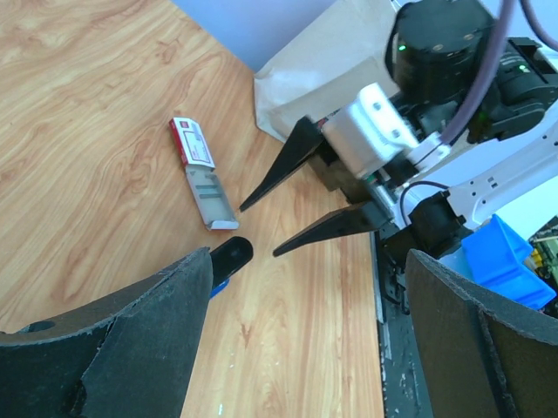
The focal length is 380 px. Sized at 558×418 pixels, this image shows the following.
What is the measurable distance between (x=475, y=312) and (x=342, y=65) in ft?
1.756

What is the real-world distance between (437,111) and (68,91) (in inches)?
14.09

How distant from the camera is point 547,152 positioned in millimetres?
468

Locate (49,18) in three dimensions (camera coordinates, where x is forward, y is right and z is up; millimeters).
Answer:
(442, -255, 213)

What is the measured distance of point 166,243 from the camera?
0.373 meters

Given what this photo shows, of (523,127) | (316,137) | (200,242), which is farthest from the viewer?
(200,242)

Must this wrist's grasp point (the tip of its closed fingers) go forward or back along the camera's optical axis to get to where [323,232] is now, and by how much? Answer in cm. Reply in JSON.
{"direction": "forward", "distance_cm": 16.8}

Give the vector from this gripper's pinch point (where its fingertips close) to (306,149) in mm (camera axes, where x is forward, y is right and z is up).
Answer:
(139, 10, 64)

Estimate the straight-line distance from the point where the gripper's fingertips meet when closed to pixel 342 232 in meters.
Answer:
0.164

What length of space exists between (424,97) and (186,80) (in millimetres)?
382

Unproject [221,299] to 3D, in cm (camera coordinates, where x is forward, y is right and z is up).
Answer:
(37.6, -5.6, -8.9)

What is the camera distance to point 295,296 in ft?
1.465

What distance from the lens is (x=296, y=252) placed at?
0.495 meters

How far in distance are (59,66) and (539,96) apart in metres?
0.461

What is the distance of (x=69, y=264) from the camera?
303mm

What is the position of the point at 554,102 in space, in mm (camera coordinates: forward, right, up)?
(301, 235, 92)

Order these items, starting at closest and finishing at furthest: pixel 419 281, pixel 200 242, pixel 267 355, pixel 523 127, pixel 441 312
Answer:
1. pixel 441 312
2. pixel 419 281
3. pixel 523 127
4. pixel 267 355
5. pixel 200 242

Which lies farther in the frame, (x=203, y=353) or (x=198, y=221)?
(x=198, y=221)

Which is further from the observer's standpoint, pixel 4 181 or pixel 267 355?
pixel 267 355

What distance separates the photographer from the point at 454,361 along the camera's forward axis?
0.095 meters

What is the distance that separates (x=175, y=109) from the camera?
499 mm

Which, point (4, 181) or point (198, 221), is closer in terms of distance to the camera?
point (4, 181)

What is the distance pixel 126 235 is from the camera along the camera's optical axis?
350 mm

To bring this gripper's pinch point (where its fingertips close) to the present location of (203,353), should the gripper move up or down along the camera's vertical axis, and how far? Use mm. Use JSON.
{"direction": "down", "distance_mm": 107}

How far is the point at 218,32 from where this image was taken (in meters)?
0.714

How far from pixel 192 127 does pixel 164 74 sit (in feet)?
0.372

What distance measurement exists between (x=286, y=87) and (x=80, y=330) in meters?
0.586
